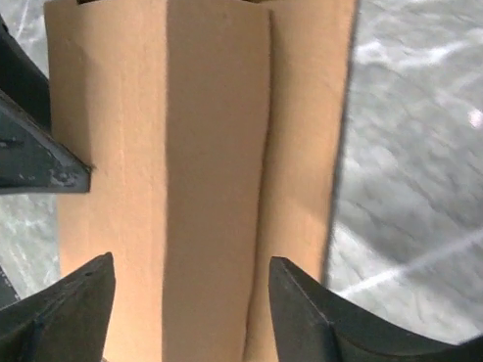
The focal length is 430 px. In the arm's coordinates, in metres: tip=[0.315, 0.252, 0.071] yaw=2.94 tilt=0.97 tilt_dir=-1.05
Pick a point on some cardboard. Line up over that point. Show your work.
Cardboard: at (159, 43)
Going straight down, the gripper lands at: (288, 234)
Offset right in the picture ≈ -0.023 m
Offset up in the picture ≈ 0.078 m
Picture right, in the arm's axes = (cos(yaw), sin(yaw)) = (cos(2.94), sin(2.94)) = (-0.980, 0.200)
Picture up, in the arm's axes = (-sin(yaw), cos(yaw)) = (-0.200, -0.980)
Move = offset right · picture right + offset up · picture up = -0.023 · (-0.980, 0.200) + 0.078 · (-0.200, -0.980) = (0.007, -0.081) m
Goal = tip + move = (0.315, 0.252) + (0.007, -0.081) = (0.322, 0.171) m
Distance to move = √(0.007² + (-0.081)²) = 0.081 m
Already lined up (within 0.02 m)? 0.081 ≥ 0.02, so no
